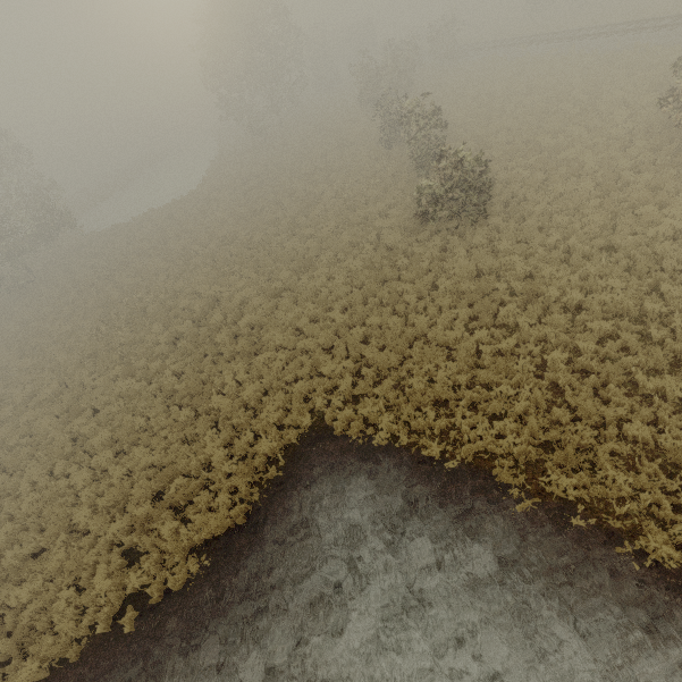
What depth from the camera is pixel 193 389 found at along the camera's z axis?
13593 millimetres

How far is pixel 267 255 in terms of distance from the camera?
20.3m

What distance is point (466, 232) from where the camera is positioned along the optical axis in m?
14.6

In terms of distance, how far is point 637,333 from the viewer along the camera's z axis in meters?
9.32

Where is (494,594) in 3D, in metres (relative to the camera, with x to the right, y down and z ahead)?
(2.90, 4.78, 6.79)

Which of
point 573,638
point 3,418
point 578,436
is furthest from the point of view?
point 3,418

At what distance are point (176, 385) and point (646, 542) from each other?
14.3 metres

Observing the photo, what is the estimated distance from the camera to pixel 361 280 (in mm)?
15053

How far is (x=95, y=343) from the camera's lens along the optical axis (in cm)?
1930

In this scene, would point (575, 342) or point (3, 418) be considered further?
point (3, 418)

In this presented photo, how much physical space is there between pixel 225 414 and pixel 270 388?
5.61 ft

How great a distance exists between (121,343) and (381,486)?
1606 centimetres

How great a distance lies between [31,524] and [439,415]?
1332 cm

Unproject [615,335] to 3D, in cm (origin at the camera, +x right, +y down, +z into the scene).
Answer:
(728, -15, 949)

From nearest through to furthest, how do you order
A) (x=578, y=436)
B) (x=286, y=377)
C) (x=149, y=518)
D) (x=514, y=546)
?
(x=514, y=546) → (x=578, y=436) → (x=149, y=518) → (x=286, y=377)

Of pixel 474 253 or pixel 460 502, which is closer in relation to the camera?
pixel 460 502

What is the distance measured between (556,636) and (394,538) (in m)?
3.23

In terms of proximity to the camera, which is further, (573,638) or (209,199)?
(209,199)

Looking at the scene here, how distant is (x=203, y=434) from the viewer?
12.2m
